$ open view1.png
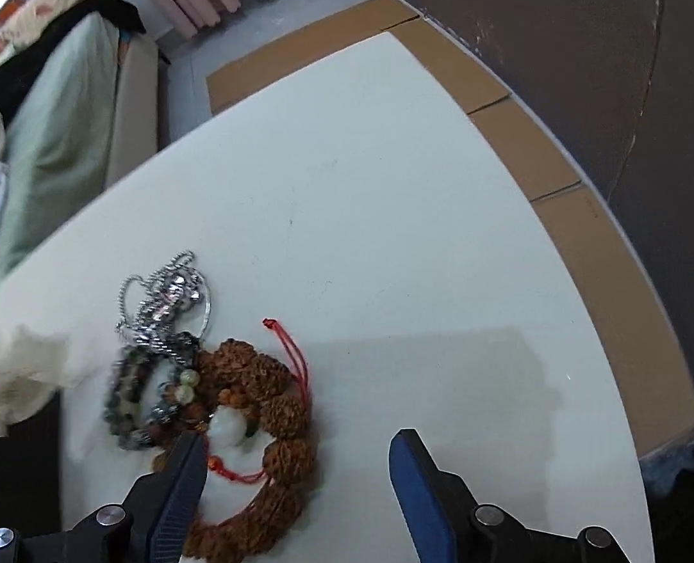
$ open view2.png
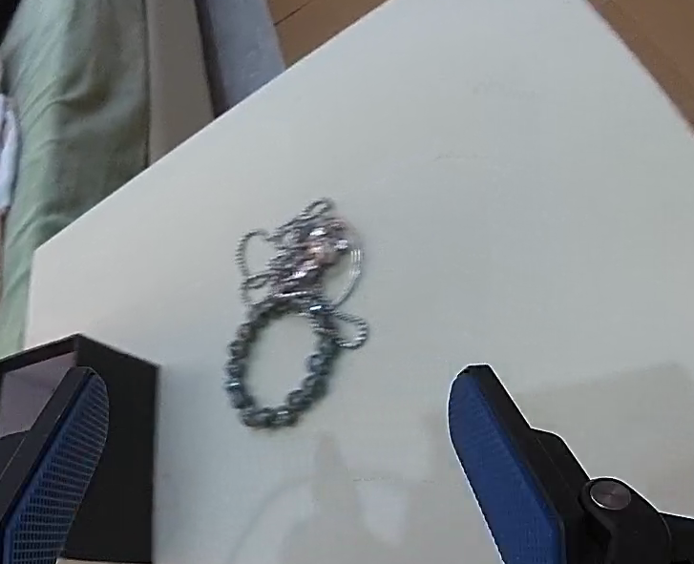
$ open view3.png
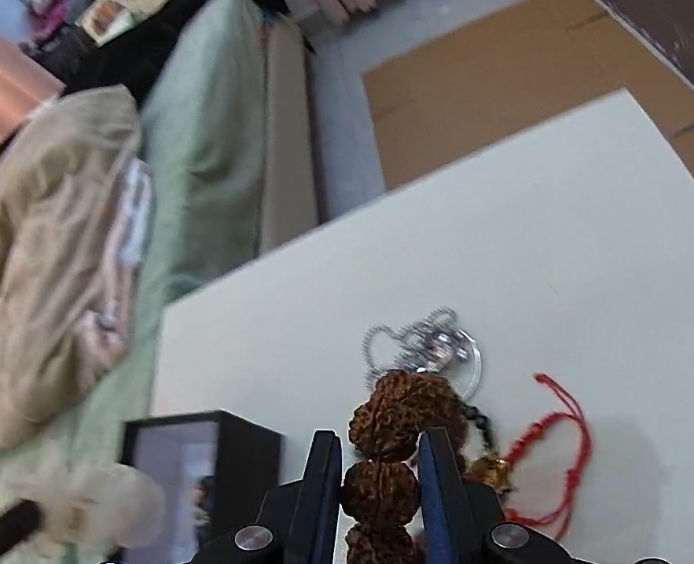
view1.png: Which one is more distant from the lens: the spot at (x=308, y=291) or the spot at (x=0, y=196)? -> the spot at (x=0, y=196)
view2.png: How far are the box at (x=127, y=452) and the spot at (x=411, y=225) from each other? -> approximately 184 millimetres
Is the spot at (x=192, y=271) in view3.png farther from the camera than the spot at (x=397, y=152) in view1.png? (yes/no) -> yes
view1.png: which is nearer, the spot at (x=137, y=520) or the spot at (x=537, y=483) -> the spot at (x=137, y=520)
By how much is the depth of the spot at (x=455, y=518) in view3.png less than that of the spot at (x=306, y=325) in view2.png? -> 205 millimetres
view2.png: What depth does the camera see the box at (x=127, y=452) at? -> approximately 283 millimetres
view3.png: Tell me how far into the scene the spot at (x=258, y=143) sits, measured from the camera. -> approximately 848 millimetres
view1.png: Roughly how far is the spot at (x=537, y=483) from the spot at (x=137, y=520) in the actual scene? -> approximately 125 millimetres
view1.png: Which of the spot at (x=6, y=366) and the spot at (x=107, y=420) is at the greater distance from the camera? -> the spot at (x=107, y=420)
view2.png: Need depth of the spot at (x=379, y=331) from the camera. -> approximately 258 millimetres
